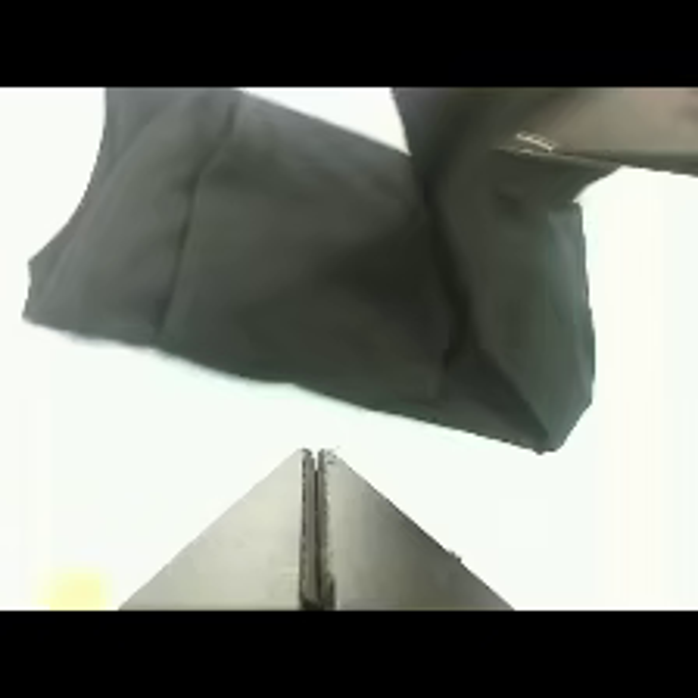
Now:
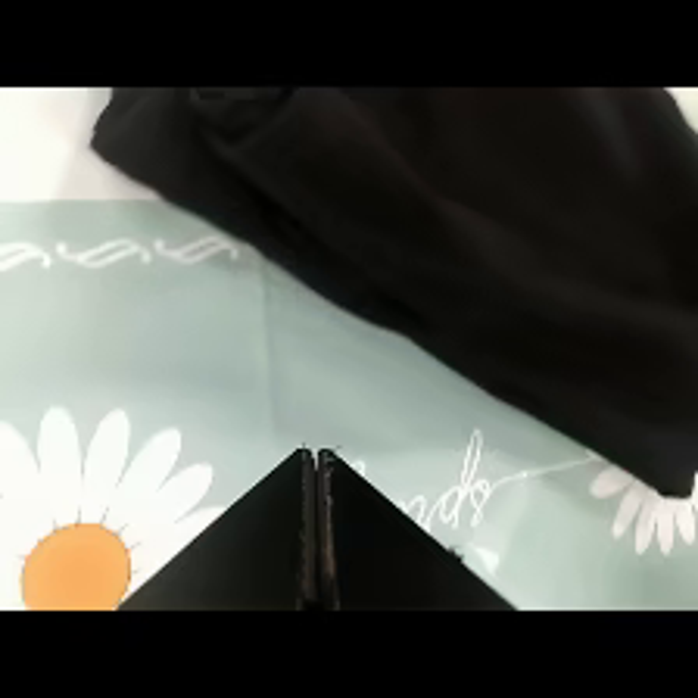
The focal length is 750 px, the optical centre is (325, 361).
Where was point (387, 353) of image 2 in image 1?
[275, 409]
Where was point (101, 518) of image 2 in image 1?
[85, 572]
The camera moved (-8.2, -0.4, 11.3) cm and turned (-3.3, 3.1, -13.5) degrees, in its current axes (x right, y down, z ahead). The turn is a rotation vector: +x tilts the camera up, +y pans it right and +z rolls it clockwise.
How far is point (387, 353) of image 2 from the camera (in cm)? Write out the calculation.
Match in image 1: (275, 409)
Lens distortion: small
Without the rotation = (275, 409) rotated by (3.3, -3.1, 13.5) degrees = (230, 348)
Disparity in x = 230 - 387 = -157 px
Pixels from centre = 230 - 325 = -95 px
Depth = (focal length × move right - pixels from centre × move ahead) / disparity = (750 × (-8.2) - (-95) × 11.3) / (-157) = (-6150 - (-1073.5)) / (-157) = -5076.5 / (-157) = 32.3 cm
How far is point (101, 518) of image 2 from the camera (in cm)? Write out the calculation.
Match in image 1: (85, 572)
Lens distortion: small
Without the rotation = (85, 572) rotated by (3.3, -3.1, 13.5) degrees = (5, 464)
Disparity in x = 5 - 101 = -96 px
Pixels from centre = 5 - 325 = -320 px
Depth = (focal length × move right - pixels from centre × move ahead) / disparity = (750 × (-8.2) - (-320) × 11.3) / (-96) = (-6150 - (-3616)) / (-96) = -2534 / (-96) = 26.4 cm
